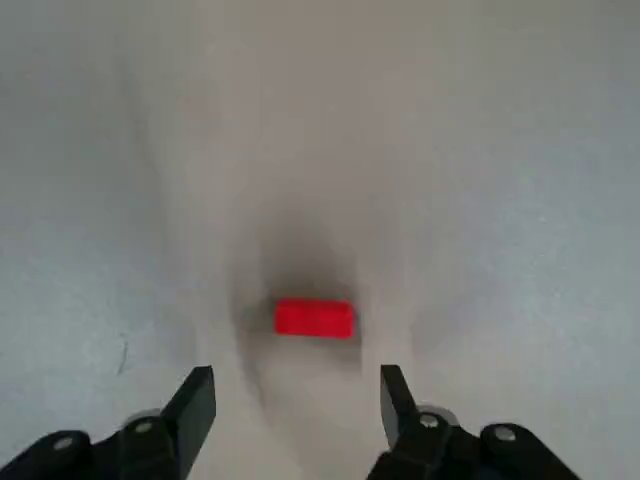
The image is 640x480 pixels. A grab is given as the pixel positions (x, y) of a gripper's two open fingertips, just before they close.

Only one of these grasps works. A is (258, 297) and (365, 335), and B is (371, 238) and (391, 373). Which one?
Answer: A

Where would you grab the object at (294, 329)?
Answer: [[311, 352], [314, 276]]

